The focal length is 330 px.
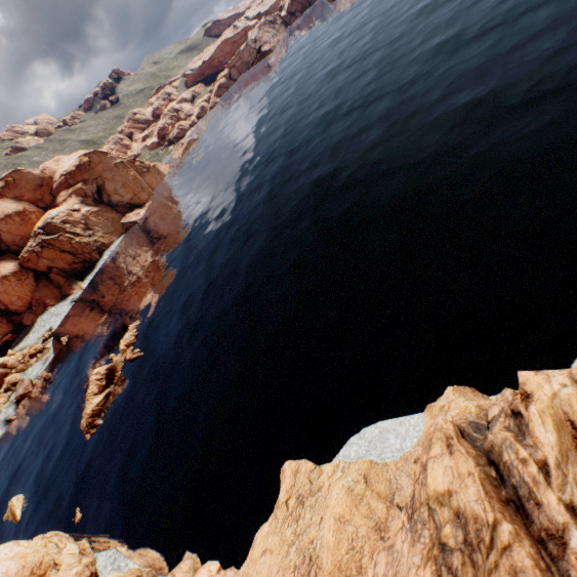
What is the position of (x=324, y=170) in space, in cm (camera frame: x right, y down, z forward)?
(518, -1723, 4657)

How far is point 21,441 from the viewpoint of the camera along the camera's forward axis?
56.0 m

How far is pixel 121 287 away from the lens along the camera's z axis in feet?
228

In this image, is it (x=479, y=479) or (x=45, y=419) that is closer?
(x=479, y=479)

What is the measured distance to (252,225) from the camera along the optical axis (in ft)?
165

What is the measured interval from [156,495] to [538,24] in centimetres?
6511

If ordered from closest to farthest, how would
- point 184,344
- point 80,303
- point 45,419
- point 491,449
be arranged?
point 491,449, point 184,344, point 45,419, point 80,303

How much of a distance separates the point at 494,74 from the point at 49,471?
74137 mm

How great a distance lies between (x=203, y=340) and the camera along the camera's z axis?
40914 mm

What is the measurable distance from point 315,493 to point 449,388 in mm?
10443

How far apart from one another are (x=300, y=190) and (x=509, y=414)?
41.7 meters

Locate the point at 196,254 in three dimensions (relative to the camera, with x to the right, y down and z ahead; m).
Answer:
(-15.90, -6.05, 56.59)

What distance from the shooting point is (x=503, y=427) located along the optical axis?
34.7 ft

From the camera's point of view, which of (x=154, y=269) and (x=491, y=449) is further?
(x=154, y=269)

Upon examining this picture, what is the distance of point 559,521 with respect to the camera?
7.11m

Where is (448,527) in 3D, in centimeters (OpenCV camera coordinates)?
(459, 681, 968)

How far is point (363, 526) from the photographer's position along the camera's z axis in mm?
16183

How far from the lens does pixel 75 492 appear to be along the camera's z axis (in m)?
39.4

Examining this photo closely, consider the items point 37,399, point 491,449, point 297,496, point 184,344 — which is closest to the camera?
point 491,449

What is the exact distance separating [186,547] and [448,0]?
274 ft

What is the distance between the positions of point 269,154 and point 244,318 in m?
38.4

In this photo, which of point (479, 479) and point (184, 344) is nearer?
point (479, 479)

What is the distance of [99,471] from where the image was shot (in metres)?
38.8
